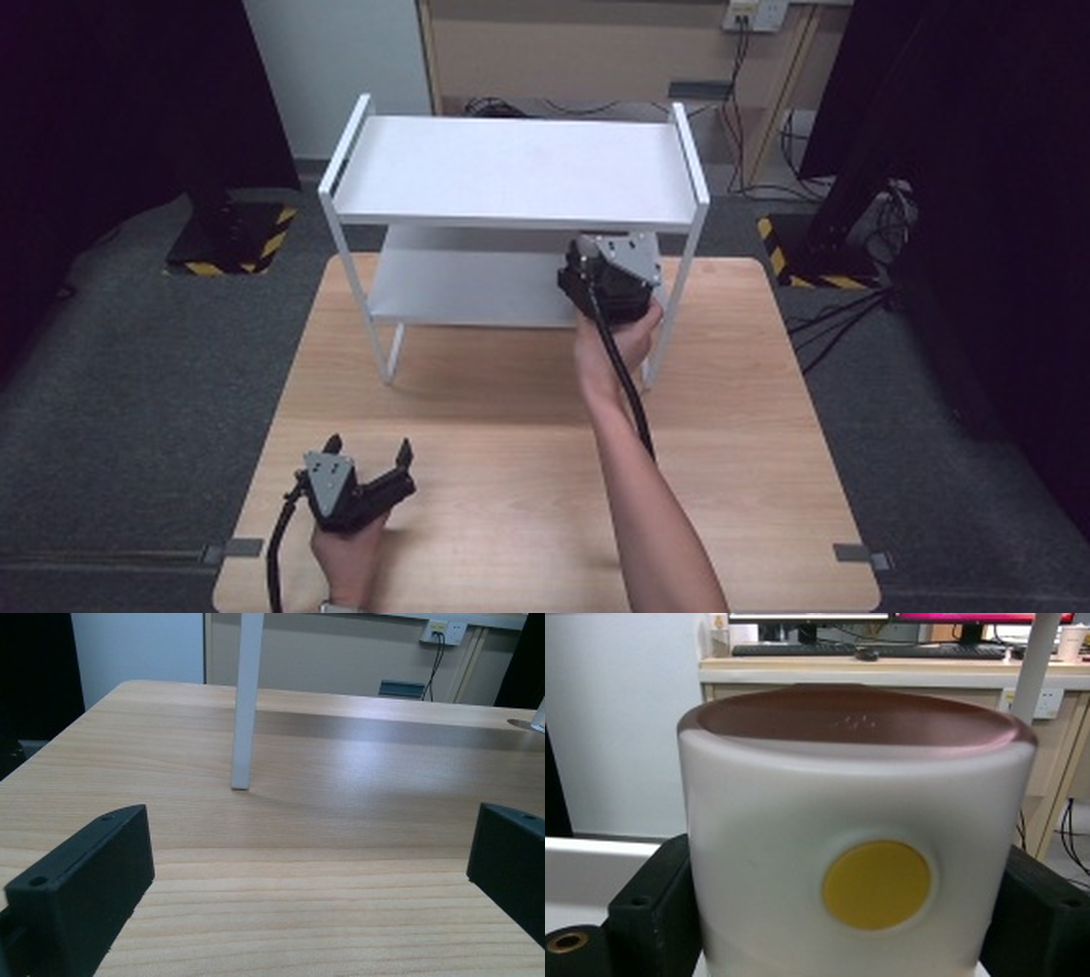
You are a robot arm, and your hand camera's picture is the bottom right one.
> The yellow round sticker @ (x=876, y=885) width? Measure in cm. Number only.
1.6
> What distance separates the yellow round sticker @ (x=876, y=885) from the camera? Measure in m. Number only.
0.059
